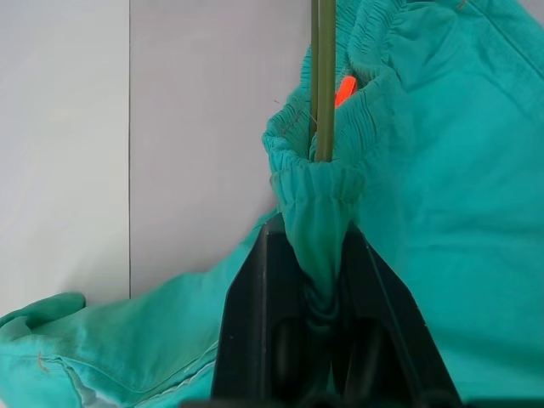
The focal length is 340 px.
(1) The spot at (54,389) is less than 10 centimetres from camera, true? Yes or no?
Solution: no
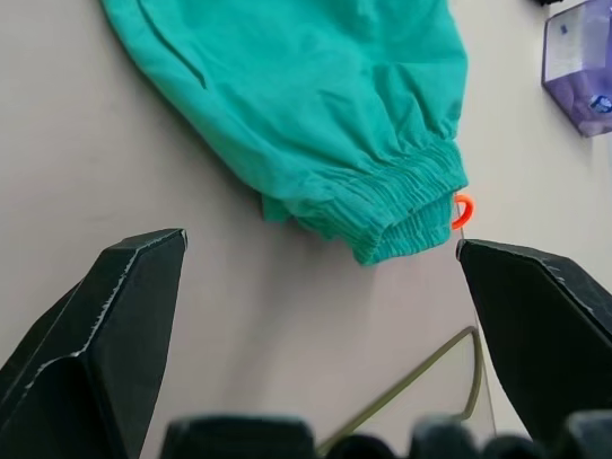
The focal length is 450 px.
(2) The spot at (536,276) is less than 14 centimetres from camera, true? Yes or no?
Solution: yes
